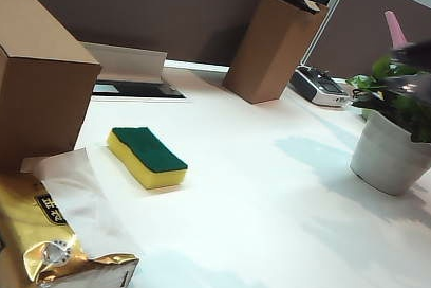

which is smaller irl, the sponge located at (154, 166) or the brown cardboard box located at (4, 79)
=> the sponge
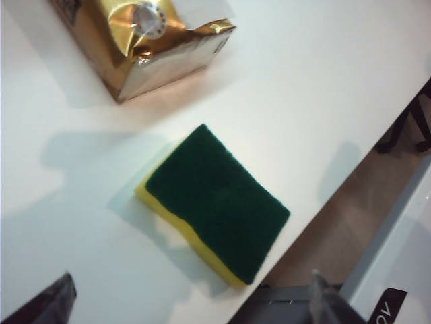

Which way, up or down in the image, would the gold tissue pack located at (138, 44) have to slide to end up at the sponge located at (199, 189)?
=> down
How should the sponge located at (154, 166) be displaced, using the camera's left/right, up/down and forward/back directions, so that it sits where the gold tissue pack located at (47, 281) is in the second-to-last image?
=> left: 6.9 centimeters / down: 6.4 centimeters / back: 26.6 centimeters
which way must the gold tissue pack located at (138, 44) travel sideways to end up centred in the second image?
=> right
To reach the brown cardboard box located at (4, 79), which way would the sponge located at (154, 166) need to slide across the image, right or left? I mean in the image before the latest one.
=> left
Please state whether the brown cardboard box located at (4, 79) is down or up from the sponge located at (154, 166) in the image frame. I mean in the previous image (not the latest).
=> up
